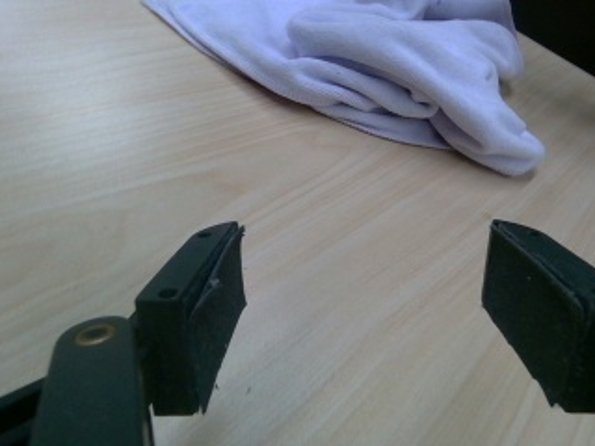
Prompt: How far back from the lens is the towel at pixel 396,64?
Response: 0.252 metres.

